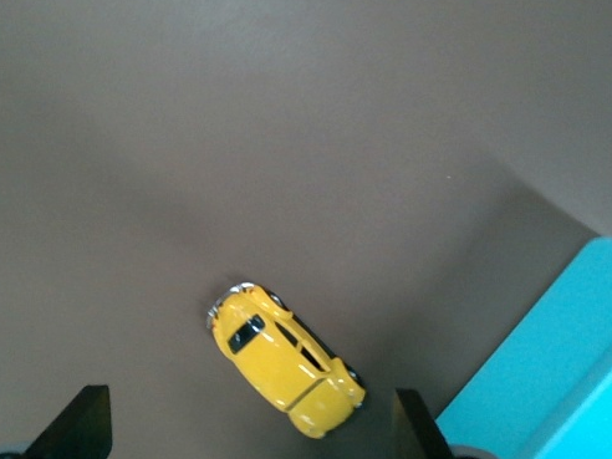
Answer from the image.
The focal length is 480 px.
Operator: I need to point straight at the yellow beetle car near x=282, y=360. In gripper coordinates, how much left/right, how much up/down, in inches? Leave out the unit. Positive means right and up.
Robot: 0.4, -1.3
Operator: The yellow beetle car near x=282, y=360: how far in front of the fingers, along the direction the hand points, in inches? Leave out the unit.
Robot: 4.5
